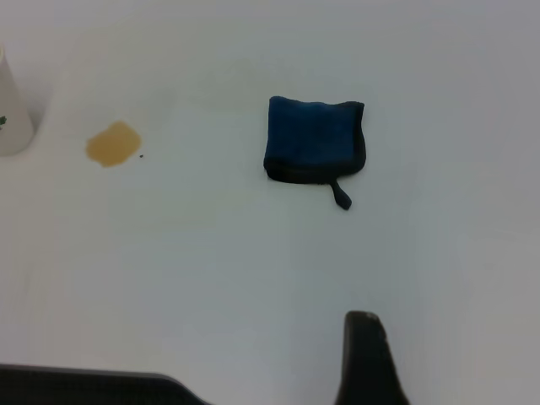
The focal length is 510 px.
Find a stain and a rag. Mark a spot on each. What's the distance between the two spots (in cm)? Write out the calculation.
Stain: at (113, 143), depth ≈ 60.5 cm
Rag: at (314, 139), depth ≈ 58.2 cm
Difference across the image ≈ 23.4 cm
Depth difference = 60.5 − 58.2 = 2.3 cm
Distance = √(difference across the image² + depth difference²) = √(23.4² + 2.3²) = 23.5 cm
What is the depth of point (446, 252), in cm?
50.5
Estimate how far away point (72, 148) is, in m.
0.603
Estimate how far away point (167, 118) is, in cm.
62.5
